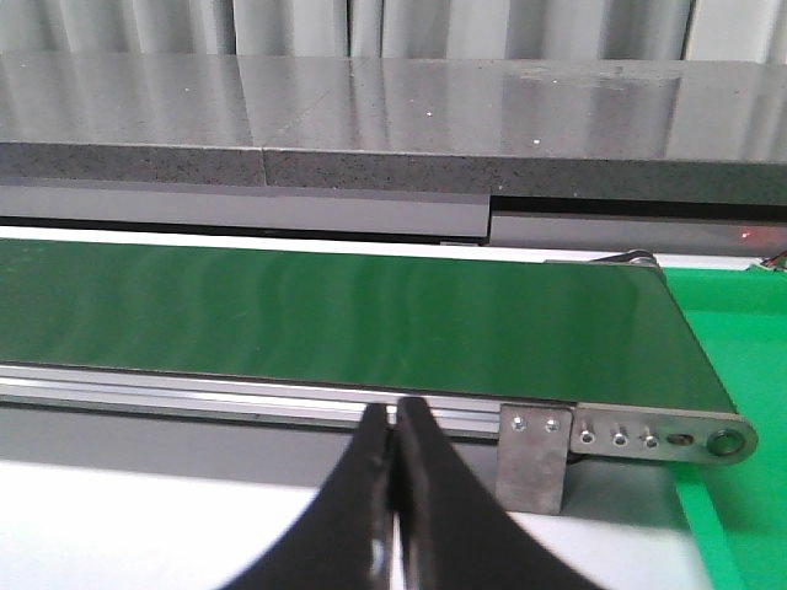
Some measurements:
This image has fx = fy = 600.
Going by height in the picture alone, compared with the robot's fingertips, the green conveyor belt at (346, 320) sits higher.
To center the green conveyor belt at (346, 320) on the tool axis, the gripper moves 1.2 inches left and 3.0 inches down.
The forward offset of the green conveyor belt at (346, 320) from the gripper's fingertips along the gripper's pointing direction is 9.0 inches.
